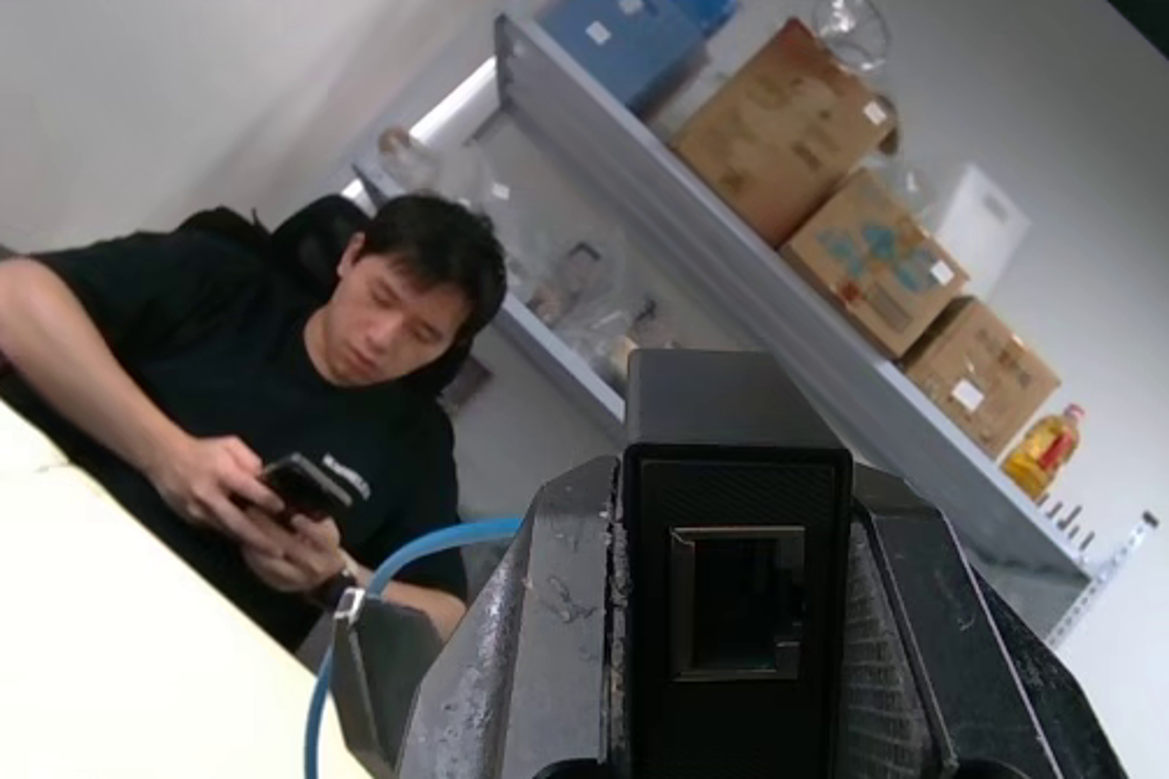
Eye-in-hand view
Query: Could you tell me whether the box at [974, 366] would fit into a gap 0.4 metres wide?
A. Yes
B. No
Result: A
